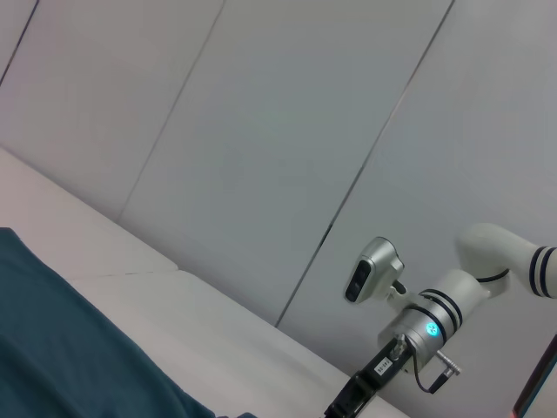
The depth of the spot at (281, 239) is 931 millimetres.
Between the bench at (218, 322) and the blue shirt at (70, 348), the nearer to the camera turns out to be the blue shirt.
The image puts the pale panelled wall at (261, 131) at a depth of 945 millimetres.
Taking depth into account, the blue shirt at (70, 348) and the bench at (218, 322) are 304 millimetres apart.
The depth at the spot at (36, 299) is 582 millimetres.
From the viewpoint of this photo, the spot at (445, 179) is 849 millimetres away.
In camera coordinates, the spot at (87, 105) has a depth of 1056 millimetres.
The camera is separated from the spot at (299, 39) by 926 millimetres.
